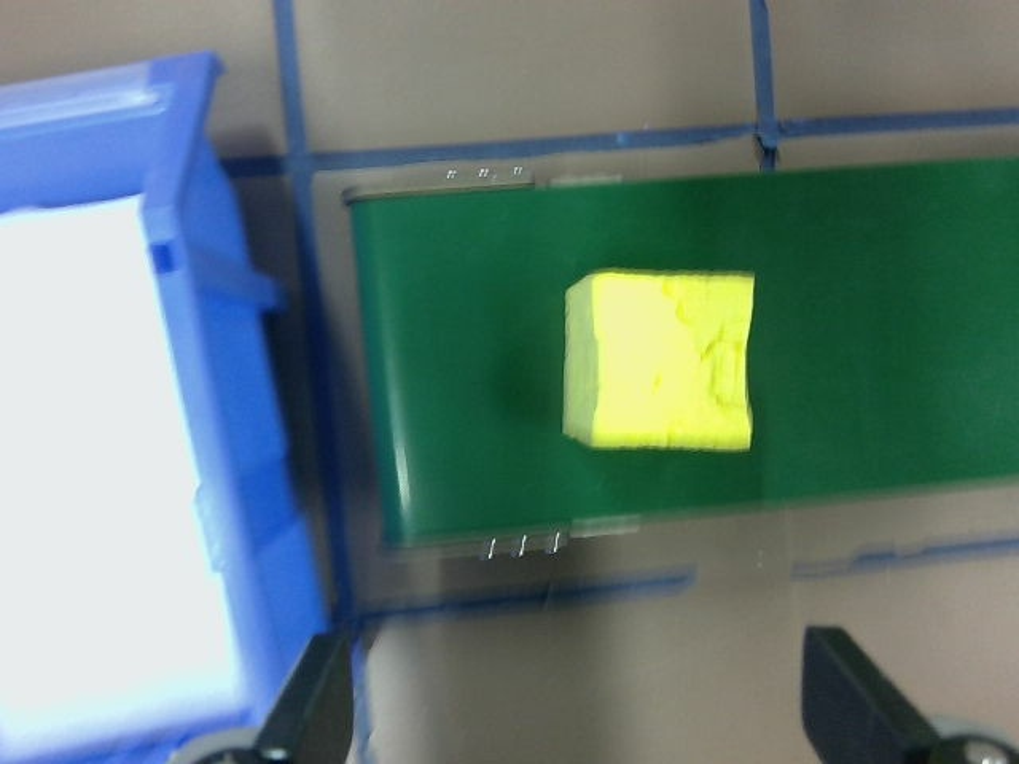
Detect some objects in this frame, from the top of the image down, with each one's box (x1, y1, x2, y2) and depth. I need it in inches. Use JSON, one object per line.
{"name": "blue plastic bin", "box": [0, 53, 325, 762], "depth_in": 12.3}
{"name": "green conveyor belt", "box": [353, 161, 1019, 544], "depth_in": 12.7}
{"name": "yellow foam cube", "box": [564, 271, 753, 450], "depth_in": 10.9}

